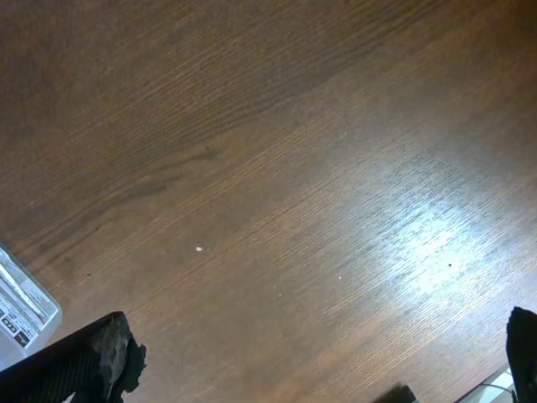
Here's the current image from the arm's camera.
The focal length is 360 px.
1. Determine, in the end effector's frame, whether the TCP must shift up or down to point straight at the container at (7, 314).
down
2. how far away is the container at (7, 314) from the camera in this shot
approximately 9.5 in
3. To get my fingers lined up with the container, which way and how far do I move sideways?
left 7.9 in
